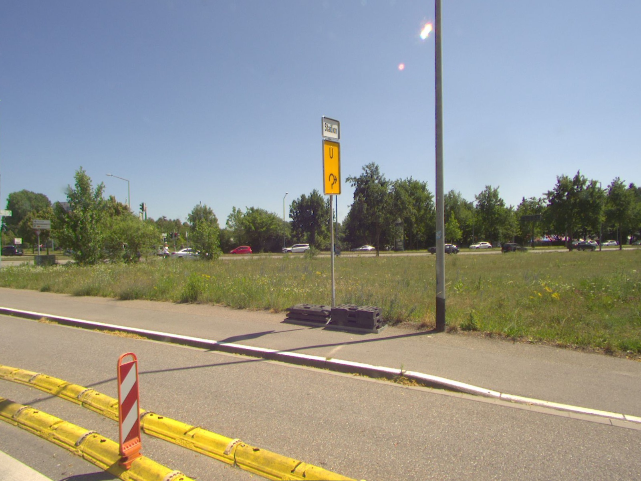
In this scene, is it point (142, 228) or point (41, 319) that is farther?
point (142, 228)

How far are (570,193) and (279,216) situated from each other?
1859 inches

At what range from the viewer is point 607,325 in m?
6.48

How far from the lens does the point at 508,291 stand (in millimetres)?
11345

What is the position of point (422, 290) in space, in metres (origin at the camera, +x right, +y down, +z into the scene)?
(3.06, 1.45, 11.89)

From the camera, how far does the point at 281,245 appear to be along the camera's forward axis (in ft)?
245

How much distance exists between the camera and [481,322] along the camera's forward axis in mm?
6844

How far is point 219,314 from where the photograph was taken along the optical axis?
8.20m

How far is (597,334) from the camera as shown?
234 inches

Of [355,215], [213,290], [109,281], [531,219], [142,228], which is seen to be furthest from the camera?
[531,219]

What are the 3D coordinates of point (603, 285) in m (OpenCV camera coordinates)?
(7.18, 1.11, 10.21)

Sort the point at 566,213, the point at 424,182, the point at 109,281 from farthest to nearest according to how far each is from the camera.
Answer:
the point at 424,182 > the point at 566,213 > the point at 109,281

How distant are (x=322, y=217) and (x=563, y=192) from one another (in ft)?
119

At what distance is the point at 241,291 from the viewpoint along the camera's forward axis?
9.58m

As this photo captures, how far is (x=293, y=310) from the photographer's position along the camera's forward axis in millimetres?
7290

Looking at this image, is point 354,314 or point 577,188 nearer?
point 354,314

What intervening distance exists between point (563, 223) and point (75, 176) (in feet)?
185

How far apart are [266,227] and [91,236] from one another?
45.2m

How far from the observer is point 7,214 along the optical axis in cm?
1824

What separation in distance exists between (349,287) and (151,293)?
18.8 feet

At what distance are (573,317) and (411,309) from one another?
2668 millimetres

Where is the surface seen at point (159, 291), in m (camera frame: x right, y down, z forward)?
(-4.43, 1.35, 10.63)
